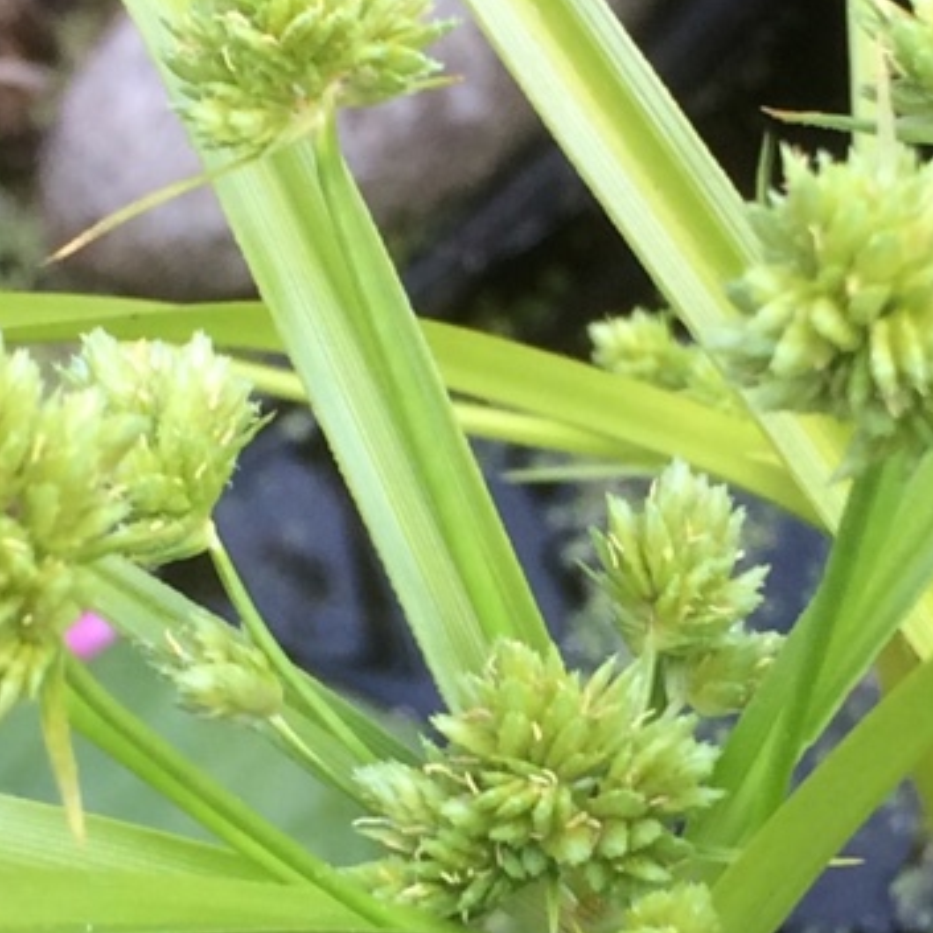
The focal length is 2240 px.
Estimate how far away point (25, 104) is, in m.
0.395
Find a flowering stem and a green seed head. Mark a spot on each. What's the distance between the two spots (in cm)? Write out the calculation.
Flowering stem: pixel (204, 794), depth: about 12.9 cm
Green seed head: pixel (1, 519), depth: about 11.4 cm
Gap across the image: about 1.7 cm
Depth gap = 12.9 - 11.4 = 1.5 cm
Total distance = sqrt(gap across the image^2 + depth gap^2) = sqrt(1.7^2 + 1.5^2) = 2.3 cm
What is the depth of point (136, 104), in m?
0.360
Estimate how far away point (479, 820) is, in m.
0.131
